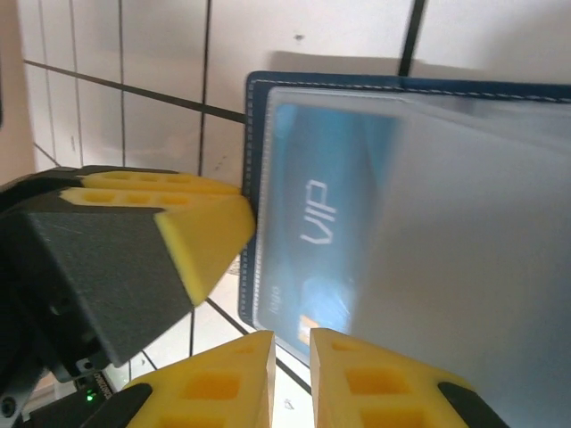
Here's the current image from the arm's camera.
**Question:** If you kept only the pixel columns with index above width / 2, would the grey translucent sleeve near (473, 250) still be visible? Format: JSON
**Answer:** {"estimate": "yes"}

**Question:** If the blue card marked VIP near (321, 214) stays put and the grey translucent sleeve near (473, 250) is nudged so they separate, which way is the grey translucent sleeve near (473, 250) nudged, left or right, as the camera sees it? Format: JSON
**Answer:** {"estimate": "right"}

